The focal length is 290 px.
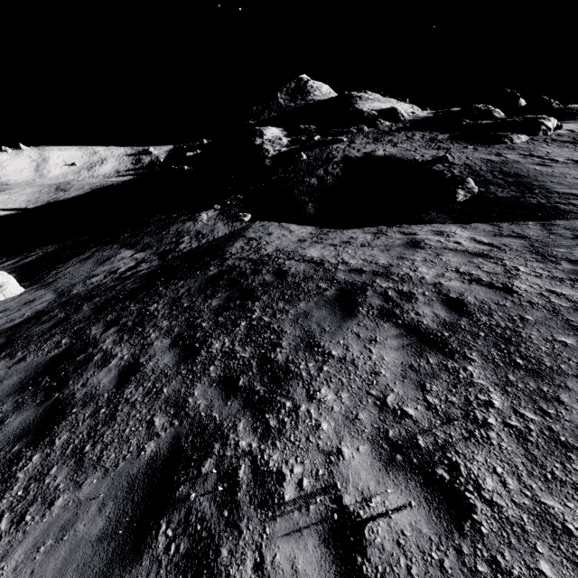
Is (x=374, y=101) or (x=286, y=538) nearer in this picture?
(x=286, y=538)

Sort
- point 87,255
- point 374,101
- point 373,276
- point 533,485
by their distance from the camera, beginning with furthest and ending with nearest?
point 374,101, point 87,255, point 373,276, point 533,485

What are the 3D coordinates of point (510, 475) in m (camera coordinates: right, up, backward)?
(2.16, -1.81, -2.81)

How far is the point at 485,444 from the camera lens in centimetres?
308

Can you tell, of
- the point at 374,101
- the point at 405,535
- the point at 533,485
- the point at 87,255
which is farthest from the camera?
the point at 374,101

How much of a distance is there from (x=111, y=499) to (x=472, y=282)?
661cm

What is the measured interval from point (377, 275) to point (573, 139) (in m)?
23.0

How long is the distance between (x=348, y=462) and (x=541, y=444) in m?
2.04

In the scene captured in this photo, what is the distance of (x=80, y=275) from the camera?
12.1m

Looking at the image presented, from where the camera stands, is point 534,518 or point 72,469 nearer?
point 534,518

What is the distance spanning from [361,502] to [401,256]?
6.14 metres

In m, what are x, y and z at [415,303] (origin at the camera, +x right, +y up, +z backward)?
(2.36, -0.28, -5.38)

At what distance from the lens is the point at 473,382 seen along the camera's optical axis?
149 inches

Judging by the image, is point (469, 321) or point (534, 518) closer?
point (534, 518)

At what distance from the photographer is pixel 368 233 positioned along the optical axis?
10969 mm

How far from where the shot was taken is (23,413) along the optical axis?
4.50 metres

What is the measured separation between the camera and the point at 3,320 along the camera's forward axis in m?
8.76

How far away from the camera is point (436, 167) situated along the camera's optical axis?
1638cm

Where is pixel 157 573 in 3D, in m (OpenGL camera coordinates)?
(-1.10, -2.38, -2.42)

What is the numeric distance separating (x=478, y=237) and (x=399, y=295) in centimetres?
494

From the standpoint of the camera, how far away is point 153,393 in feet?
14.3

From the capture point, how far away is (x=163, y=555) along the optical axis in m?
2.52

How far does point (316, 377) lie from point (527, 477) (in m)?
2.38
